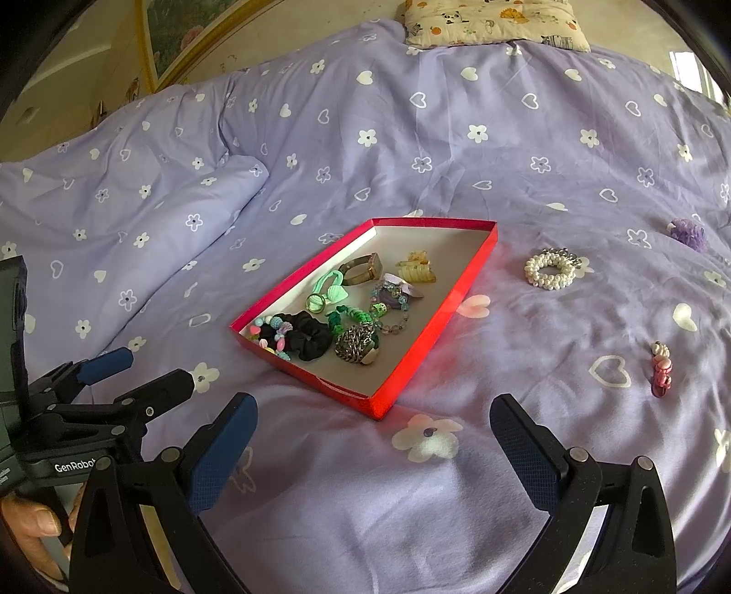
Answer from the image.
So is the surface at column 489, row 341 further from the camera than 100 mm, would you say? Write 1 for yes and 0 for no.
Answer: 1
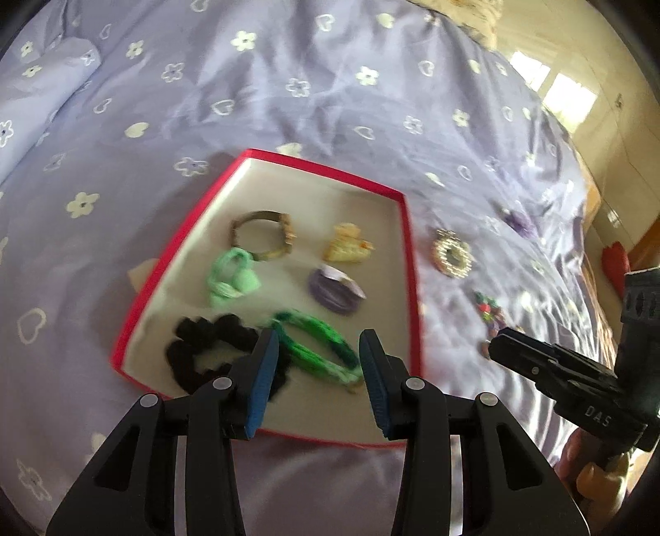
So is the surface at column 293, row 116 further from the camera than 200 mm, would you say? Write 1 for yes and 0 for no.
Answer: 1
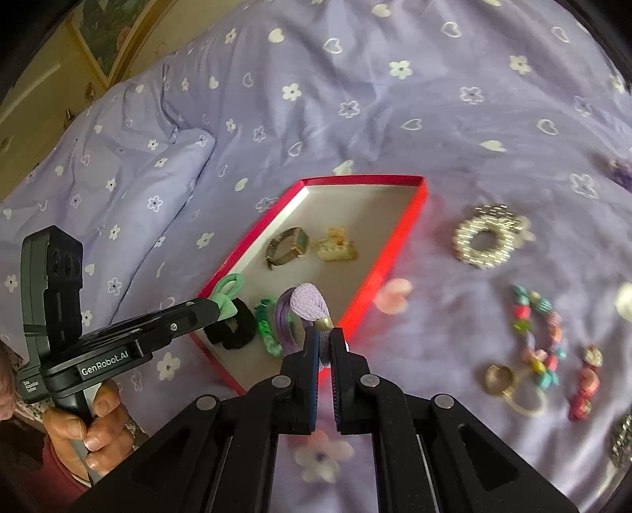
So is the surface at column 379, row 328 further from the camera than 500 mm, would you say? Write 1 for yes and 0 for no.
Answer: 0
